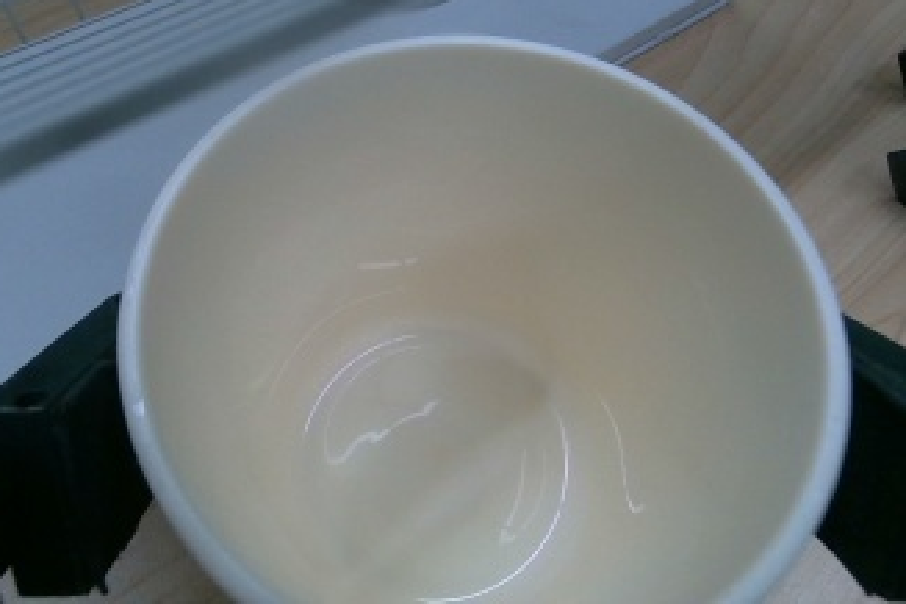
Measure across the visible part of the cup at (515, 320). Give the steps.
Actual size ~ 8.2 cm
Endpoints: (123, 320), (838, 320)
Size in pixels = 838 - 123 = 715 px
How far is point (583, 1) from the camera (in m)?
0.272
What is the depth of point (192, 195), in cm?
7.9
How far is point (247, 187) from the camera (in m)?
0.088
